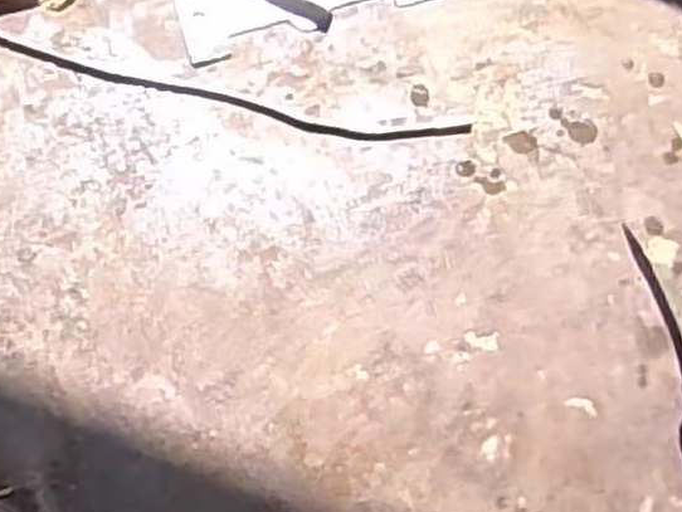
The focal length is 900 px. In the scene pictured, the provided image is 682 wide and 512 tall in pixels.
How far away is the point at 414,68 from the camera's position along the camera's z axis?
2.037ft

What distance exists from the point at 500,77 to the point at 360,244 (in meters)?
0.152

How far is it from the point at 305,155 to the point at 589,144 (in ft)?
0.638

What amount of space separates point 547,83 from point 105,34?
30.9cm

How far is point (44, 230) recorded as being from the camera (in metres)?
0.592

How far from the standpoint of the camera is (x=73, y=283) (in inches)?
23.21

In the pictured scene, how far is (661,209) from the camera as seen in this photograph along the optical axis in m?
0.629

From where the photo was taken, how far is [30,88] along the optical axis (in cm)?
59.8

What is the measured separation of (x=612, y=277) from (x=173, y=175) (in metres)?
0.302

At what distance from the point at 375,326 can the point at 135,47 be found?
0.251m

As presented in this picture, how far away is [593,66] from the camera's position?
0.636 m

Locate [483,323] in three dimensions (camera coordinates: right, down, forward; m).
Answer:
(0.093, 0.044, 0.614)

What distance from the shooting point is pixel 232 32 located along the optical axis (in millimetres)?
610

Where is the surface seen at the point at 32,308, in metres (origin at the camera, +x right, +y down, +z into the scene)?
(-0.205, 0.035, 0.586)

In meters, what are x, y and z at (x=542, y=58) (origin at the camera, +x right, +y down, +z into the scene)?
(0.139, -0.138, 0.632)

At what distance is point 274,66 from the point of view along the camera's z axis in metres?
0.613

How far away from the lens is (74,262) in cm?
59.1

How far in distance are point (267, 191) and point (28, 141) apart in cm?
16.8
